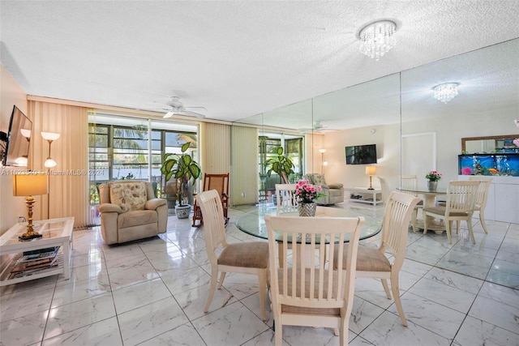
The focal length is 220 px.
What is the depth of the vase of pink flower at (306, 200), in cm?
204.3
